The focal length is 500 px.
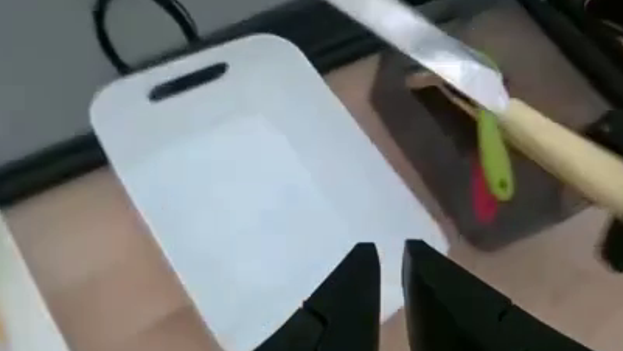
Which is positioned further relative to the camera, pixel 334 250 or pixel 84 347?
pixel 334 250

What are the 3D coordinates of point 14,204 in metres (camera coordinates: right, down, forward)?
(-0.185, 0.018, 0.323)

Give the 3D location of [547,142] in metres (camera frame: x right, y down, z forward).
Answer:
(0.079, -0.011, 0.163)

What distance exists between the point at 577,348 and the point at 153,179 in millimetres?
321

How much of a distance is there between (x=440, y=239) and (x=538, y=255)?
156mm

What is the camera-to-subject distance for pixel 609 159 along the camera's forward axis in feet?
0.51

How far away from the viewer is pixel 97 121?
0.28 meters

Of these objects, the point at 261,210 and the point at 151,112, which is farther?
the point at 261,210

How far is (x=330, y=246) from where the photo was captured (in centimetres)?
35.4

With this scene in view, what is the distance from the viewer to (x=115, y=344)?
0.979 ft

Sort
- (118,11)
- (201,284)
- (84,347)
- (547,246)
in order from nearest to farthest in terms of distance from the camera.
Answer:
(84,347), (201,284), (547,246), (118,11)

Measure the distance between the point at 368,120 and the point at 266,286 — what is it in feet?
0.54

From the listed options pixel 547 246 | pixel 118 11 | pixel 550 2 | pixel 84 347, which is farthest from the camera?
pixel 118 11

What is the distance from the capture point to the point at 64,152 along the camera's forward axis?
325mm

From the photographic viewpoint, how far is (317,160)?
36.1 centimetres

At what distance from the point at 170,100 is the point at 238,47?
0.181 ft

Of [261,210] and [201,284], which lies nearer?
[201,284]

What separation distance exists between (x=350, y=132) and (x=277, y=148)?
8.2 centimetres

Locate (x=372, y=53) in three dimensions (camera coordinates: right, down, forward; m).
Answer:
(0.054, -0.108, 0.444)

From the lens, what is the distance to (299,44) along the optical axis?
1.348ft

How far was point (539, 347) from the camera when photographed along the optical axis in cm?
6.1

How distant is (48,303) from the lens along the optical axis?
0.987 ft

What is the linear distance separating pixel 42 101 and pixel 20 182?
1.13m
